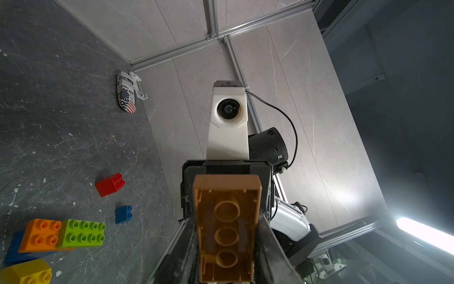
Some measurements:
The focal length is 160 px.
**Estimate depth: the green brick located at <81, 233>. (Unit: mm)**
232

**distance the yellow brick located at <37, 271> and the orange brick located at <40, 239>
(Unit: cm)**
4.0

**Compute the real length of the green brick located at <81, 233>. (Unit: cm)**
6.3

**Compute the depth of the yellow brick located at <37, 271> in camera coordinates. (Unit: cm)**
19.6

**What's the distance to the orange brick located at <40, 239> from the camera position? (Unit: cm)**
19.3

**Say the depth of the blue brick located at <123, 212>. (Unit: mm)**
371

